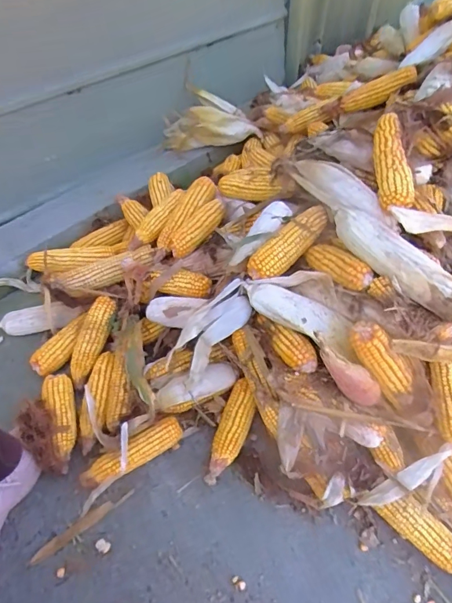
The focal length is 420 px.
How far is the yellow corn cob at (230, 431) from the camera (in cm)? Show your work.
Opposite edges: (246, 378), (209, 485)
Real size ≈ 18.6 cm
Size in the image = √((246 − 209)² + (485 − 378)²) = 113 px
Depth = focal length × real size ÷ size in the image = 420 × 18.6 ÷ 113 = 69.1 cm
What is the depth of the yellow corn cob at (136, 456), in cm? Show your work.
Opposite edges: (81, 484), (180, 425)
Real size ≈ 18.3 cm
Size in the image = √((180 − 81)² + (484 − 425)²) = 115 px
Depth = focal length × real size ÷ size in the image = 420 × 18.3 ÷ 115 = 66.8 cm
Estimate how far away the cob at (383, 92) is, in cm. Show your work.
Opposite edges: (340, 108), (417, 73)
Real size ≈ 18.3 cm
Size in the image = √((417 − 340)² + (108 − 73)²) = 85 px
Depth = focal length × real size ÷ size in the image = 420 × 18.3 ÷ 85 = 90.4 cm
